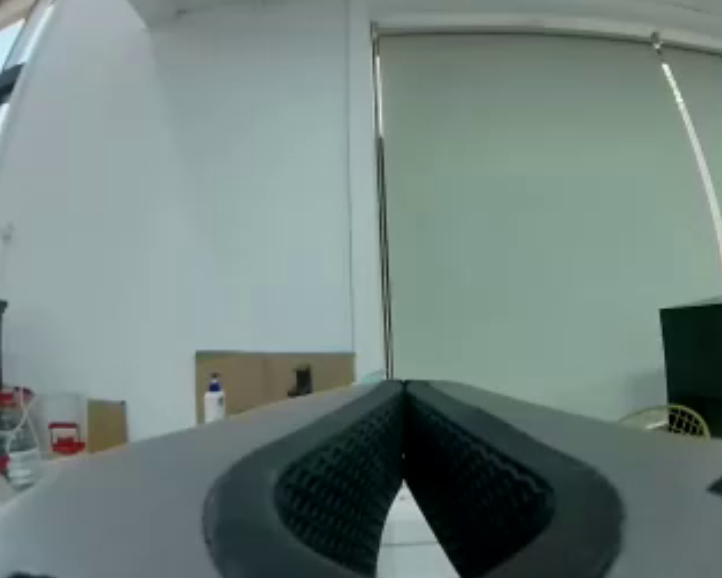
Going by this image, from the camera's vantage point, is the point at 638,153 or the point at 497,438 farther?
the point at 638,153

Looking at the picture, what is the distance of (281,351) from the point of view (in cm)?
127.2

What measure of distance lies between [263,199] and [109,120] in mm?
1043

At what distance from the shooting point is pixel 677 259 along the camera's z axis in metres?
1.228

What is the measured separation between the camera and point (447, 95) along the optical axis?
55.46 inches

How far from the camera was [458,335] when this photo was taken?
1.366 metres

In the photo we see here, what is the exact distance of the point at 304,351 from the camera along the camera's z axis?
126.0cm

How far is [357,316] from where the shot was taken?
1223 millimetres

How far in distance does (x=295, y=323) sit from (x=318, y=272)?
0.200 metres

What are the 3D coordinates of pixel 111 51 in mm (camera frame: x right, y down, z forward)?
(-1502, -1266, 1494)

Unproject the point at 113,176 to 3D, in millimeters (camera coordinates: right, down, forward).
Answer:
(-1188, -475, 1425)

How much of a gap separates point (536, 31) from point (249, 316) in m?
1.951

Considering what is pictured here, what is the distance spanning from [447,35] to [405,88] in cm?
41.0

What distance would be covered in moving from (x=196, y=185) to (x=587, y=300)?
171.5 centimetres

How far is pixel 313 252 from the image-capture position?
1.277 meters

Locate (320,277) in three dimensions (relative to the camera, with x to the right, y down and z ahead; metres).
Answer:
(-0.146, -0.040, 1.268)

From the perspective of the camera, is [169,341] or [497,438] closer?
[497,438]

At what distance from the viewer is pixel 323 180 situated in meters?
1.287

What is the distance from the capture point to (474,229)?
1372 millimetres

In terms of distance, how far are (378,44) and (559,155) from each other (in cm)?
106.7
